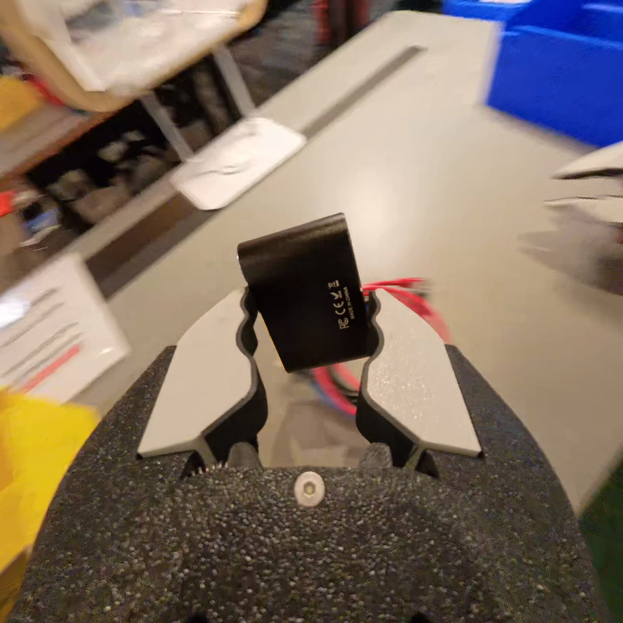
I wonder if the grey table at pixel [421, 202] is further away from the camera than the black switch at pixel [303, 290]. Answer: Yes
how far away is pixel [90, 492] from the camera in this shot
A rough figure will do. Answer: About 5 centimetres
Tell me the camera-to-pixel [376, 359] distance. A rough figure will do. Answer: About 8 centimetres
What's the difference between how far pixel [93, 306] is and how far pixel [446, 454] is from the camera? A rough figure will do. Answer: About 36 centimetres
